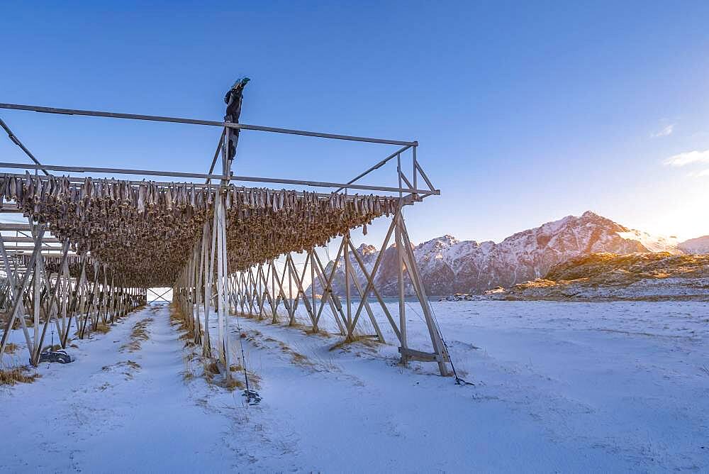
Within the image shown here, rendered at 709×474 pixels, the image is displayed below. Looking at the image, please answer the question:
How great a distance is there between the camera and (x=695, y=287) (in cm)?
2025

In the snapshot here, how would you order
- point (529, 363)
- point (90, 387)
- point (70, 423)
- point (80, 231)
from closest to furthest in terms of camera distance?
point (70, 423), point (90, 387), point (529, 363), point (80, 231)

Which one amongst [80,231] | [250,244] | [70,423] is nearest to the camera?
[70,423]

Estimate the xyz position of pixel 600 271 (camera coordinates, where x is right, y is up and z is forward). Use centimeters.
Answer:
(2032, -284, 3272)

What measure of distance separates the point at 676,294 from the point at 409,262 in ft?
61.0

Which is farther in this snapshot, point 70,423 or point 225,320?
point 225,320

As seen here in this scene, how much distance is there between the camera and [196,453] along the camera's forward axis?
12.4ft

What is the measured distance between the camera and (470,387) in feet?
20.0

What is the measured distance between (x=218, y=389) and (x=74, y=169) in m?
3.91

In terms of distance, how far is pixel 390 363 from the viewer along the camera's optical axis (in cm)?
808

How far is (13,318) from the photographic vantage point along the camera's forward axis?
7.86m

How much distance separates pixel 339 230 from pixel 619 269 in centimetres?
2858

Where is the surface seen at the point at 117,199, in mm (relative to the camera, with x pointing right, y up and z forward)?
(-3844, 603, 6430)

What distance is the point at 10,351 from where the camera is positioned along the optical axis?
10344 millimetres

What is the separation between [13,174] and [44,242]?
811cm

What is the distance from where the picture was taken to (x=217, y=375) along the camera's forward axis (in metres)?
7.02

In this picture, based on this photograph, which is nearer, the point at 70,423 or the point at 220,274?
the point at 70,423

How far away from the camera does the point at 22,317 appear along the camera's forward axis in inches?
321

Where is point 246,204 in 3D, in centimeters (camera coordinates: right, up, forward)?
(-192, 59, 705)

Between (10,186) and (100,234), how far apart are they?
4.56 meters

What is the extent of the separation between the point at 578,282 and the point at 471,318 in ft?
53.8

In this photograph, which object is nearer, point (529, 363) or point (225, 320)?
point (225, 320)

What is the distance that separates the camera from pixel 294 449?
3936mm
